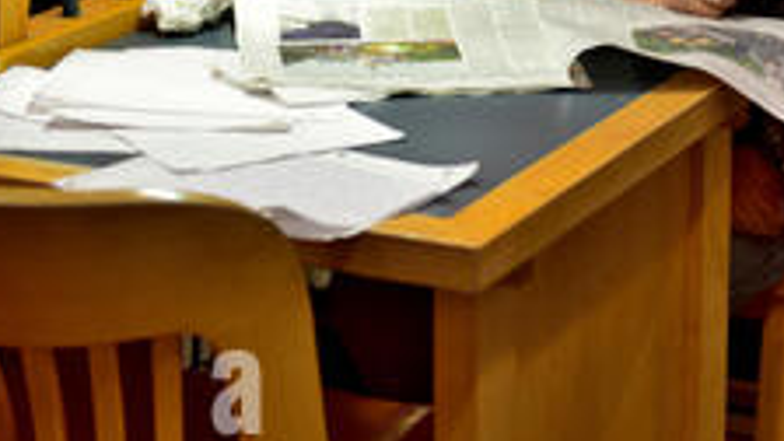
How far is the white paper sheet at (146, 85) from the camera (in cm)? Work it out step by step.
Endpoints: (32, 106), (293, 110)
Physical size ≈ 28.0 cm
Size in the image = √((293 - 32)² + (110 - 106)²) = 261 px
Focal length ≈ 4390 px
Depth = focal length × physical size / size in the image = 4390 × 28.0 / 261 = 471.0 cm
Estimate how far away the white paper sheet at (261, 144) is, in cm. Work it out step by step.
Endpoints: (138, 155), (387, 124)
Physical size ≈ 26.4 cm
Size in the image = √((387 - 138)² + (155 - 124)²) = 251 px
Depth = focal length × physical size / size in the image = 4390 × 26.4 / 251 = 461.7 cm
